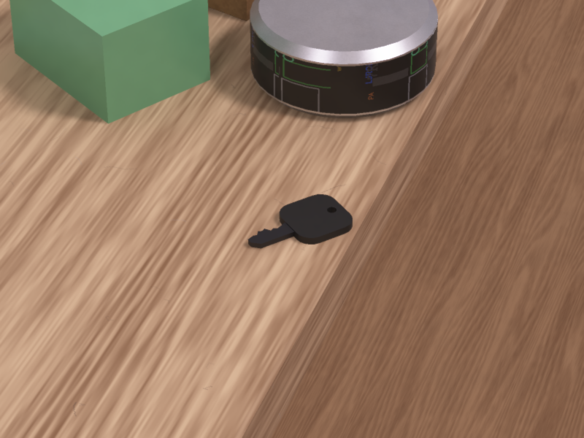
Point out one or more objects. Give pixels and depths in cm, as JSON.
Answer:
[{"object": "can", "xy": [343, 53], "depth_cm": 85.6}]

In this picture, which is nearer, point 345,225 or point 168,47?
point 345,225

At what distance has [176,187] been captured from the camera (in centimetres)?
83.5

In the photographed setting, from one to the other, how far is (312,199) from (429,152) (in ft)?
5.255

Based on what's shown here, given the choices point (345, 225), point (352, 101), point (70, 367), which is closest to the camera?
point (70, 367)

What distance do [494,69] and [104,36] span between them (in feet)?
5.760

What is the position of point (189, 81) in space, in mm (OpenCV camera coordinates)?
(-47, -63, 894)

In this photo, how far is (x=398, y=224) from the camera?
2.297m

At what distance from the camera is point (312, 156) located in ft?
2.799

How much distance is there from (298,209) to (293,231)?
1.5 cm

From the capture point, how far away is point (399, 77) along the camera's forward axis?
86.8 cm

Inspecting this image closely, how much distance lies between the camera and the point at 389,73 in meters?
0.863

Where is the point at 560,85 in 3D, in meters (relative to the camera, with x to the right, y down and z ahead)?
(0.346, -0.172, 2.534)

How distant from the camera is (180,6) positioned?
0.868 meters

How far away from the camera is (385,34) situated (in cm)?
86.7

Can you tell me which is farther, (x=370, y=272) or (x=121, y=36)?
(x=370, y=272)

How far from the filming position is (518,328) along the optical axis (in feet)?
7.043

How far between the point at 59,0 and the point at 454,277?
1.387 m
